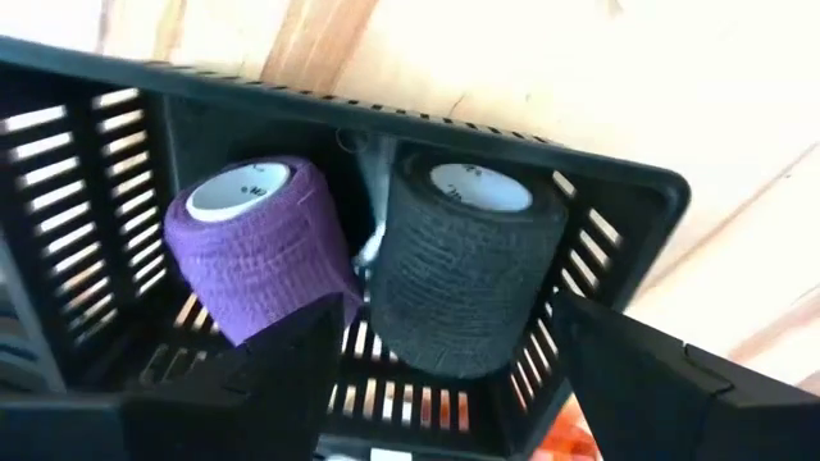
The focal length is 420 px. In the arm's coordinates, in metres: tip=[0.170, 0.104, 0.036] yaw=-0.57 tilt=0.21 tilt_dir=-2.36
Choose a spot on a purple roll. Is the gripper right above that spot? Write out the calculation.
Purple roll: pixel (263, 261)
Spot straight below the gripper: (451, 302)
Offset right in the image ~ -0.050 m
Offset up in the image ~ 0.011 m
Image right, in the arm's axes = (cos(yaw), sin(yaw)) = (cos(-0.57), sin(-0.57)) = (0.842, -0.540)
Image up, in the arm's axes = (-sin(yaw), cos(yaw)) = (0.540, 0.842)
Move = offset right * image right + offset up * image up = -0.050 * (0.842, -0.540) + 0.011 * (0.540, 0.842) = (-0.036, 0.036) m
Target = tip + move = (0.170, 0.104) + (-0.036, 0.036) = (0.134, 0.140) m
Distance to move = sqrt((-0.036)**2 + 0.036**2) = 0.051 m
Lined up (within 0.02 m)? 0.051 >= 0.02, so no
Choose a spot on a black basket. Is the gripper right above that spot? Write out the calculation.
Black basket: pixel (109, 328)
Spot straight below the gripper: (451, 302)
Offset right in the image ~ -0.114 m
Offset up in the image ~ -0.024 m
Image right, in the arm's axes = (cos(yaw), sin(yaw)) = (cos(-0.57), sin(-0.57)) = (0.842, -0.540)
Image up, in the arm's axes = (-sin(yaw), cos(yaw)) = (0.540, 0.842)
Move = offset right * image right + offset up * image up = -0.114 * (0.842, -0.540) + (-0.024) * (0.540, 0.842) = (-0.109, 0.041) m
Target = tip + move = (0.170, 0.104) + (-0.109, 0.041) = (0.061, 0.145) m
Distance to move = sqrt((-0.109)**2 + 0.041**2) = 0.116 m
Lined up (within 0.02 m)? 0.116 >= 0.02, so no
